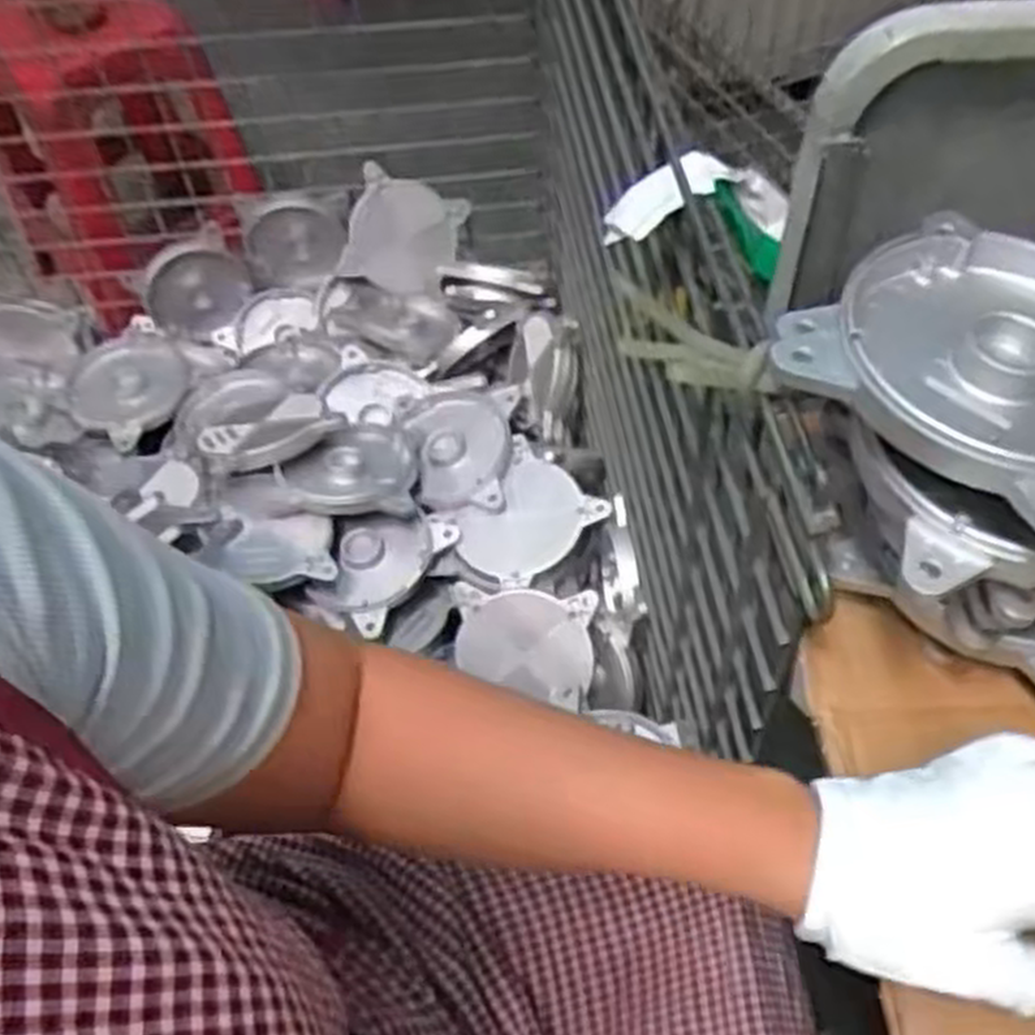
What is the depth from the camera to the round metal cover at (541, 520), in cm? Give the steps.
Edge pixels: (567, 472), (477, 577)
Real size across the view: about 14.3 cm
Apparent size = sqrt((567 - 477)^2 + (577 - 472)^2) = 138 px
Focal length: about 1030 px
Depth = focal length * real size / apparent size = 1030 * 14.3 / 138 = 106.7 cm
